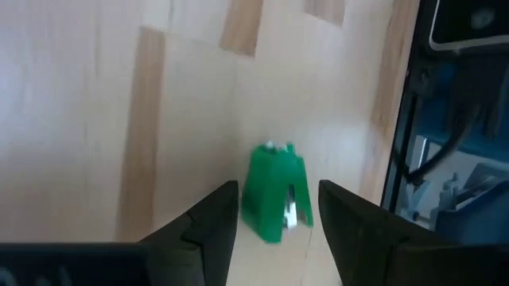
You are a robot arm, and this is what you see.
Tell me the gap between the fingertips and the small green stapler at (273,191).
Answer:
Approximately 0.2 inches.
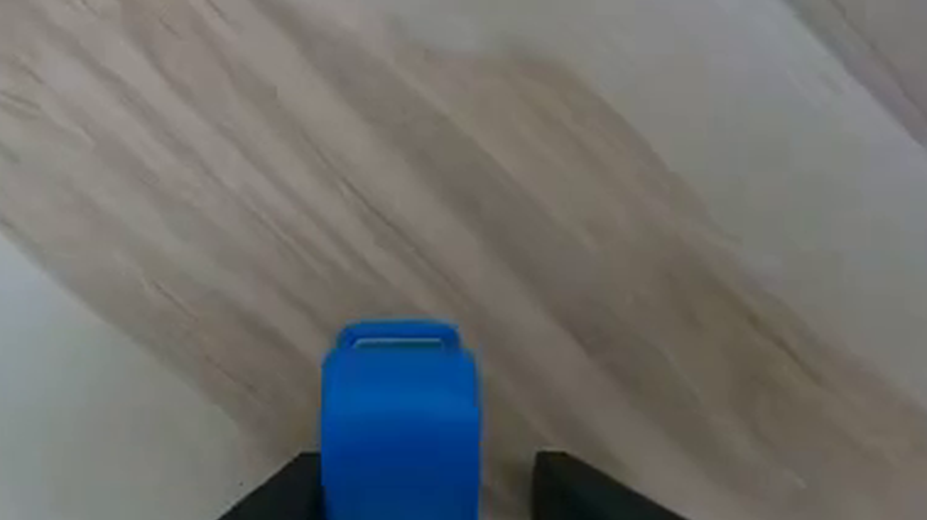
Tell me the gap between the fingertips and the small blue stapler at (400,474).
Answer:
Approximately 1.0 inches.
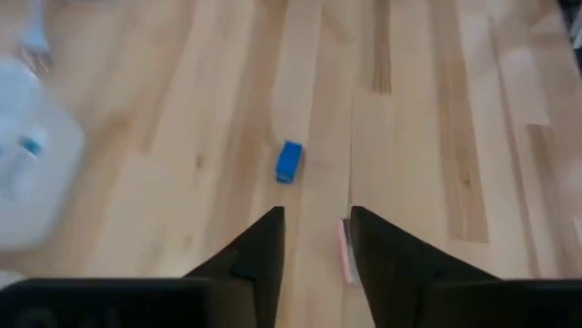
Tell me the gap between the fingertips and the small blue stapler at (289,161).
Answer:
Approximately 6.3 inches.
